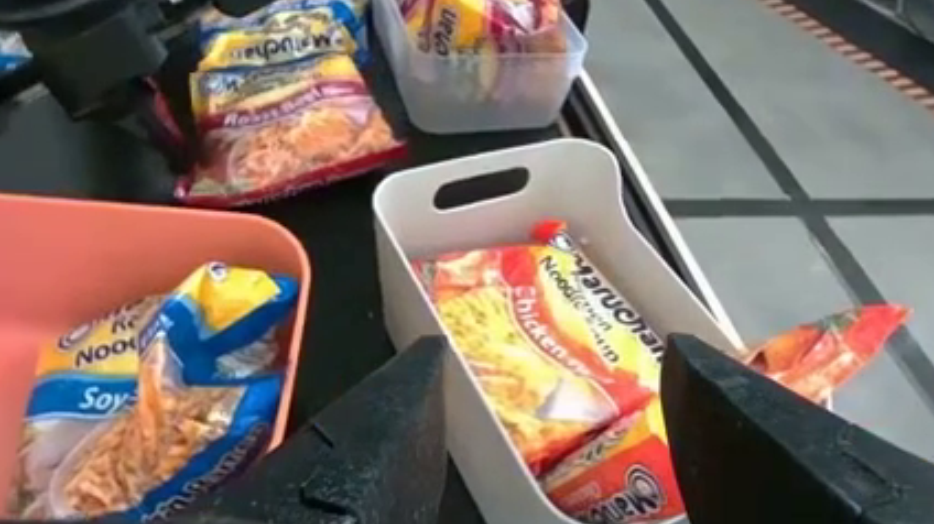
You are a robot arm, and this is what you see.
### If the blue-and-yellow noodle packet seen at <223, 313> were shoved sideways into the orange ramen packet seen at <556, 342>, which side of the blue-and-yellow noodle packet seen at <223, 313> would take the hit, left or right, as the camera sees it?
right

### Which direction, right or left, would the blue-and-yellow noodle packet seen at <223, 313> need to go to end up on the other side of the orange ramen packet seen at <556, 342> as seen by the camera?
right

